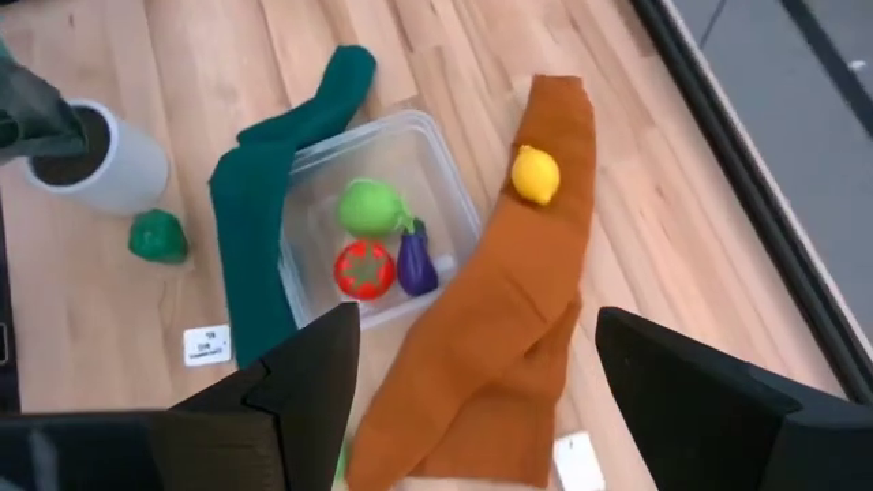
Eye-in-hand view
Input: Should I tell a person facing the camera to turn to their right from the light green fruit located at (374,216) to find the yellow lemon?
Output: no
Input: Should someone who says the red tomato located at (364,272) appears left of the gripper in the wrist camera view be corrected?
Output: no
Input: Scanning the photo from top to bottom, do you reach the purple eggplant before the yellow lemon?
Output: no
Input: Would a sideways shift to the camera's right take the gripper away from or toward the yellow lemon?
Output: toward
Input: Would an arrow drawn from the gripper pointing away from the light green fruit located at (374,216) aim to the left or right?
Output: right
